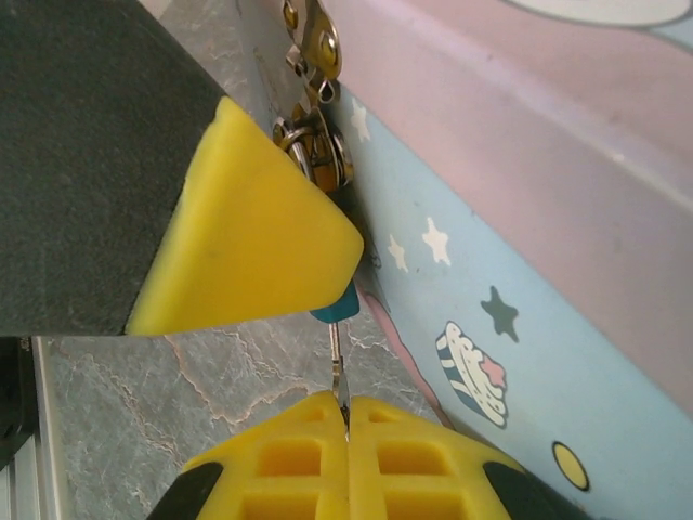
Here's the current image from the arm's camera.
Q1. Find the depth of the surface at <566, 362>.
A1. 4.8 cm.

